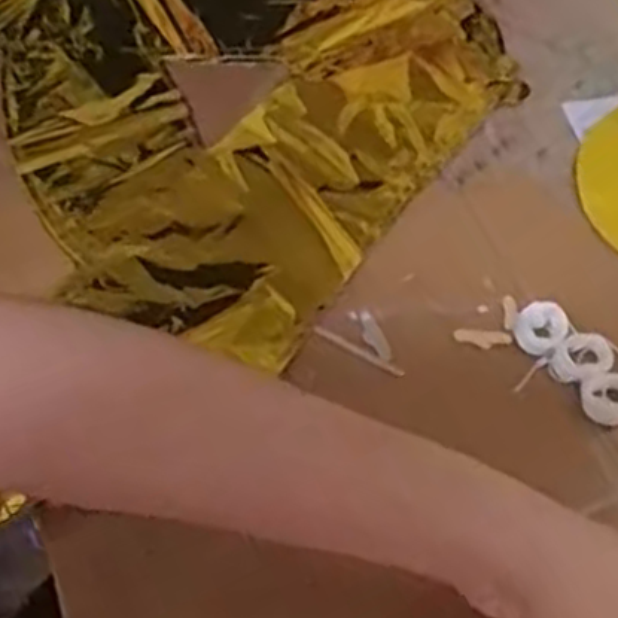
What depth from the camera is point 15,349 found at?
0.305 m

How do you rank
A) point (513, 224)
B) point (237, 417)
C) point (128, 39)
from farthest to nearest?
point (128, 39), point (513, 224), point (237, 417)

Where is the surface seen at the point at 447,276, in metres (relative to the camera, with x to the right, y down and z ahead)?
(0.069, -0.017, 0.497)

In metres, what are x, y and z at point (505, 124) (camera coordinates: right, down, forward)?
(0.111, -0.104, 0.552)

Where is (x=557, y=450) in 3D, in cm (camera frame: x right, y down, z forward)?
(11.3, 6.4, 45.7)

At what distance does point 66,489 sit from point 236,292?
0.185 m

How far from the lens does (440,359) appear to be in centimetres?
47.8

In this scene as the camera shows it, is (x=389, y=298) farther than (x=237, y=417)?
Yes

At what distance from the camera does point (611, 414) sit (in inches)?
18.15

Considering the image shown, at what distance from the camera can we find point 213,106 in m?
0.544

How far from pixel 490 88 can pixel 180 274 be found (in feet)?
0.696

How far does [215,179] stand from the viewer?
0.517m

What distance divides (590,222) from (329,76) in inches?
6.60

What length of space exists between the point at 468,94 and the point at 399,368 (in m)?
0.177

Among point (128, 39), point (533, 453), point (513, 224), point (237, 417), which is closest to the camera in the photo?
point (237, 417)

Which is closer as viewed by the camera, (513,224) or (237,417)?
(237,417)

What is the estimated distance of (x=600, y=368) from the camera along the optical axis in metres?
0.471

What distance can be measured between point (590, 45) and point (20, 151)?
0.345m

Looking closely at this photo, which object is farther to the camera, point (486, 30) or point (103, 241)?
point (486, 30)

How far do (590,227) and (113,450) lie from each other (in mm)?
305

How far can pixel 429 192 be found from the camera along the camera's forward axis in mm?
523

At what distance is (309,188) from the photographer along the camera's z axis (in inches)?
20.31

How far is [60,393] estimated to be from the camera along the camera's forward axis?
306 millimetres
